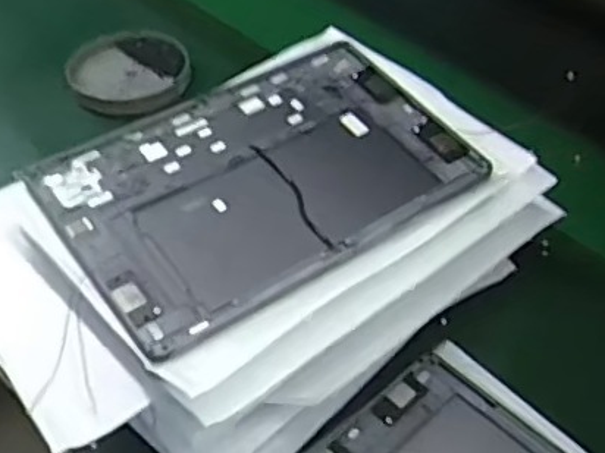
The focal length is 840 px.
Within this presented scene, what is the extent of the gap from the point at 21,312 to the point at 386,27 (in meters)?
1.044

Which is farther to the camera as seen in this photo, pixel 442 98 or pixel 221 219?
pixel 442 98

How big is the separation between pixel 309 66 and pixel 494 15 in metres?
0.714

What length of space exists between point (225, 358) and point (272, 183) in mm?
140

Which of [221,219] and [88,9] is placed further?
[88,9]

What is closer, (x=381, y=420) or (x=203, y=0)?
(x=381, y=420)

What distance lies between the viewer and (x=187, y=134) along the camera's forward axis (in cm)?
56.9

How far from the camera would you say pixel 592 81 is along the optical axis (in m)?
1.039

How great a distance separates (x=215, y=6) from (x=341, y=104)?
1.631 feet

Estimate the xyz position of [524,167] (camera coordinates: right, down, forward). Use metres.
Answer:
(0.152, -0.040, 0.563)

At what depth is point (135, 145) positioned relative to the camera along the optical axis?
0.557m

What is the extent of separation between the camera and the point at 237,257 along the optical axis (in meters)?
0.499

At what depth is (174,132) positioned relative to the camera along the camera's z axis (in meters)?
0.569

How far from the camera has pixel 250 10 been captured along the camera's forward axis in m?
1.030

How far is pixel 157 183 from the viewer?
0.536 meters

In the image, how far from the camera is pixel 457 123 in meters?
0.586

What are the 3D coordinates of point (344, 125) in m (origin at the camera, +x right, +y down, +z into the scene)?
(0.029, -0.071, 0.583)

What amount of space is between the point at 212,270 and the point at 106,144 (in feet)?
0.413

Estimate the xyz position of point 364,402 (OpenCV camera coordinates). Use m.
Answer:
(0.042, 0.118, 0.561)

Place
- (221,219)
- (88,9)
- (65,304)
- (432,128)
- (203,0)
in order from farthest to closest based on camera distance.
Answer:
(203,0)
(88,9)
(432,128)
(221,219)
(65,304)

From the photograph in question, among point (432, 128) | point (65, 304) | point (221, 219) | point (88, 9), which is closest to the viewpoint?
point (65, 304)

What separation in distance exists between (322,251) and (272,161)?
0.286ft

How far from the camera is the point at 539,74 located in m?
1.130
